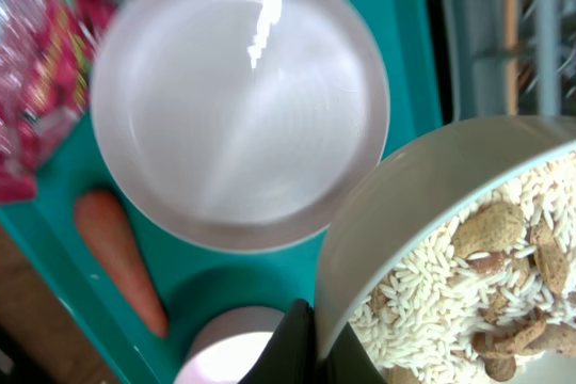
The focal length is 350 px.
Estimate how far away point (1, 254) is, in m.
0.24
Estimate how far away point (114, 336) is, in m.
0.27
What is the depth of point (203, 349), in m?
0.25
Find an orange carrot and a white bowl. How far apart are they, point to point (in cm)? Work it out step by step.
Orange carrot: at (102, 223), depth ≈ 22.7 cm
White bowl: at (242, 110), depth ≈ 23.8 cm
Gap across the image ≈ 11.9 cm
Depth gap = 23.8 - 22.7 = 1.1 cm
Total distance = √(gap across the image² + depth gap²) = √(11.9² + 1.1²) = 12.0 cm
